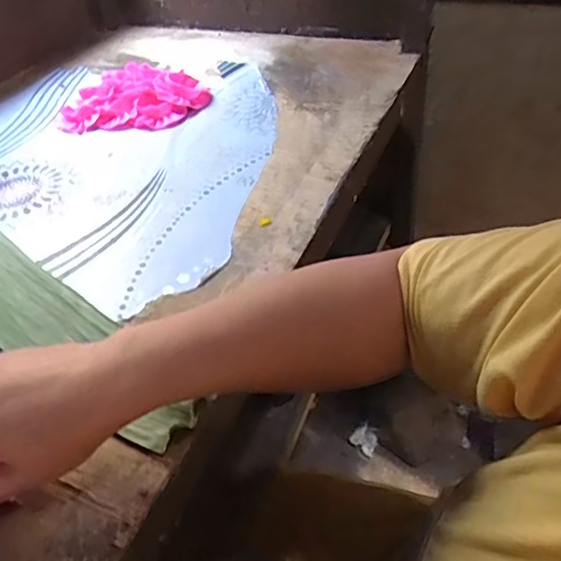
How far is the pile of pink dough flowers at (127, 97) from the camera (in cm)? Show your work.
Edges: (63, 107), (212, 99)
Real size ≈ 18.3 cm
Size in the image = √((212 - 63)² + (107 - 99)²) = 149 px
Focal length ≈ 570 px
Distance from the camera = focal length · real size / size in the image = 570 · 18.3 / 149 = 70.0 cm
